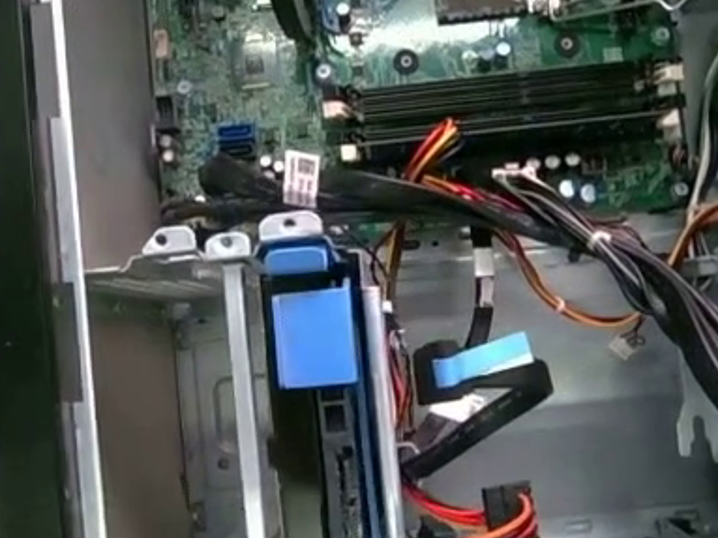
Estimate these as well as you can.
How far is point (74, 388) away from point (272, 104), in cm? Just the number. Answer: 19.5
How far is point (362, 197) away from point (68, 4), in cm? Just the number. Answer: 12.6
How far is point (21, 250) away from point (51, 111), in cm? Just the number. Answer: 3.9
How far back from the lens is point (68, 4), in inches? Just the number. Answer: 10.6
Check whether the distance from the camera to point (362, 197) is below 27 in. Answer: yes
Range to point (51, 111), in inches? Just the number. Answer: 7.9
